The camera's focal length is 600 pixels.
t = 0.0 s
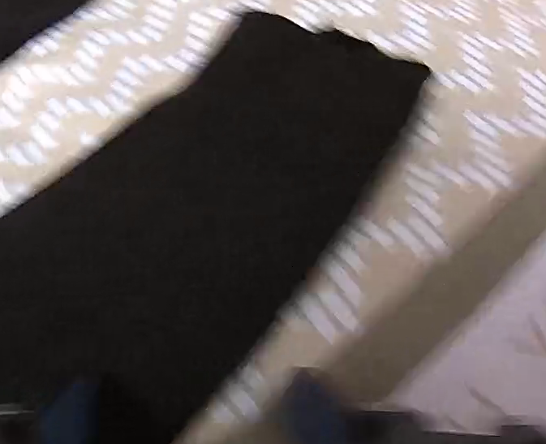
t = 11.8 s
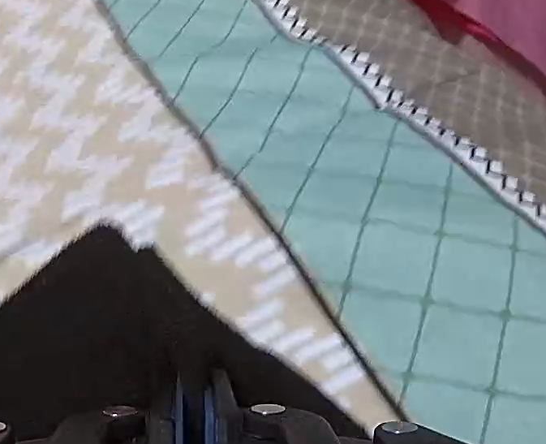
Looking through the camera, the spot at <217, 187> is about 230 millimeters away.
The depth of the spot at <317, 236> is 210 millimeters.
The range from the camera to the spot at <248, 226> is 216 millimeters.
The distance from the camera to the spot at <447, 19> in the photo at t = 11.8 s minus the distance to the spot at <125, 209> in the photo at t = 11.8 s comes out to 587 millimeters.
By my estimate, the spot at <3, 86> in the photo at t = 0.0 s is 278 millimeters from the camera.
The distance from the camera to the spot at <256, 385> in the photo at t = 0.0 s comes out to 171 millimeters.
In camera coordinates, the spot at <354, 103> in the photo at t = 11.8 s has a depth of 269 millimeters.
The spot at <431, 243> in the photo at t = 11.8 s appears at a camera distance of 204 millimeters.
